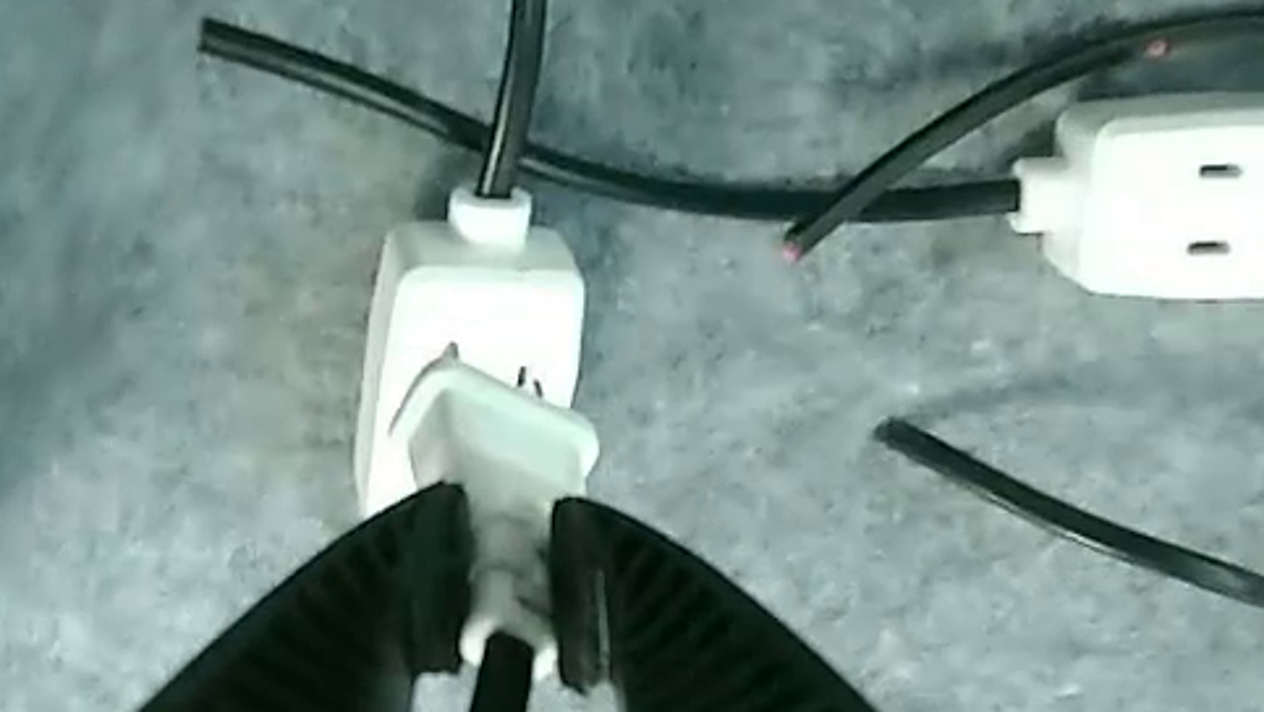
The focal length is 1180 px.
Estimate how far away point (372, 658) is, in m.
0.10
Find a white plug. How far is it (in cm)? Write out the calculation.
Location: (1171, 197)
Endpoints: (1207, 95), (1207, 299)
Apparent span = 299 - 95 = 204 px
True span ≈ 3.2 cm
Depth = focal length * true span / apparent span = 1180 * 3.2 / 204 = 18.5 cm
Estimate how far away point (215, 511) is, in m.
0.20
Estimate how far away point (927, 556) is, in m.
0.22
